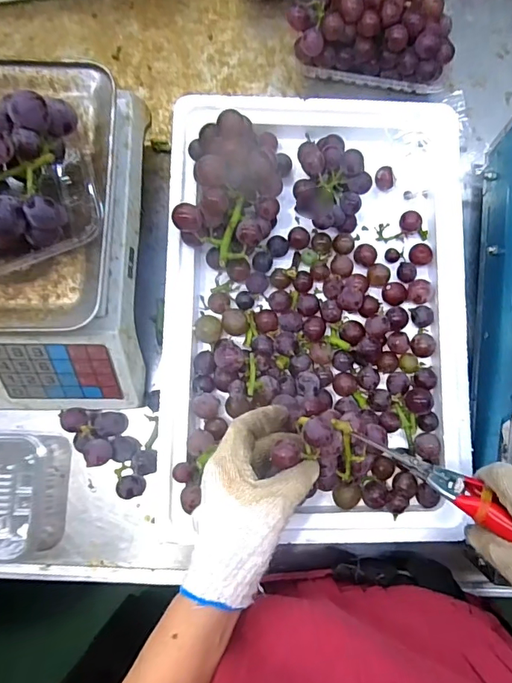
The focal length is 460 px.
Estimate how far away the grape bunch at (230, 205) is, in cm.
44.3
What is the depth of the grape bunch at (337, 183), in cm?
45.8
